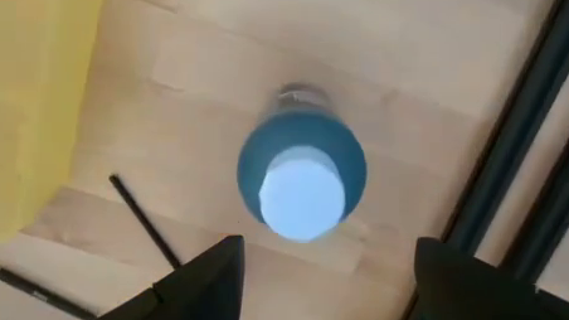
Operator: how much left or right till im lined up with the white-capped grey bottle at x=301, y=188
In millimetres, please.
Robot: 9 millimeters left
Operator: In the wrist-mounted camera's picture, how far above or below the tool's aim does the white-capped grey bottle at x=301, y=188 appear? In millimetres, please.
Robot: 10 millimeters up
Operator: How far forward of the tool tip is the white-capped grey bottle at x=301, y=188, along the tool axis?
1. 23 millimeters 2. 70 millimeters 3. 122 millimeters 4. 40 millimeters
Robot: 1
